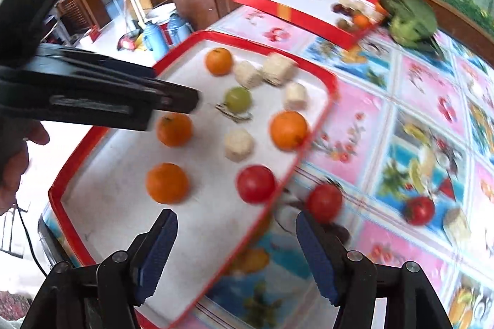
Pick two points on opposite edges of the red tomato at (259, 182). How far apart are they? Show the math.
Actual size ≈ 3.2 cm
Edge pixels: (238, 193), (274, 175)
Size in the image = √((274 − 238)² + (193 − 175)²) = 40 px
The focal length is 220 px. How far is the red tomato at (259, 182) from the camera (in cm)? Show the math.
Depth = focal length × actual size ÷ size in the image = 220 × 3.2 ÷ 40 = 17.6 cm
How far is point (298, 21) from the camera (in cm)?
30.2
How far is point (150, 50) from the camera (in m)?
1.511
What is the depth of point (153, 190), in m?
0.169
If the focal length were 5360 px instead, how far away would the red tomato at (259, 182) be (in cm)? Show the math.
Depth = focal length × actual size ÷ size in the image = 5360 × 3.2 ÷ 40 = 428.8 cm
